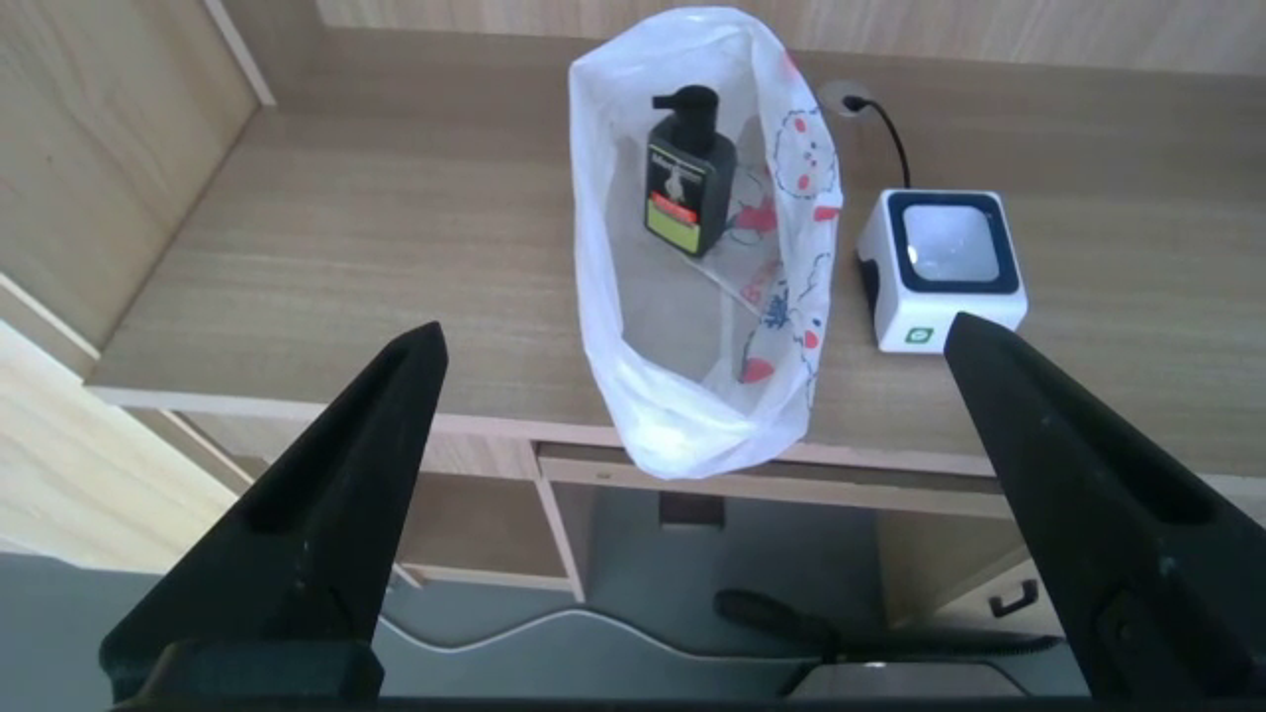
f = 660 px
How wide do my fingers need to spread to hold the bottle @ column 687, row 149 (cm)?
roughly 6.2 centimetres
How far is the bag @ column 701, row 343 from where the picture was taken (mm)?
477 millimetres from the camera.
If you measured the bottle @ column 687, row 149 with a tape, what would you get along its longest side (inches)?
Probably 5.0 inches.
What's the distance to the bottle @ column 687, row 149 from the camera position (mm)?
The bottle @ column 687, row 149 sits about 448 millimetres away.
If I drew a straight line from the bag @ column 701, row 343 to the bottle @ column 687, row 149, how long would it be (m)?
Around 0.135 metres, point to point.
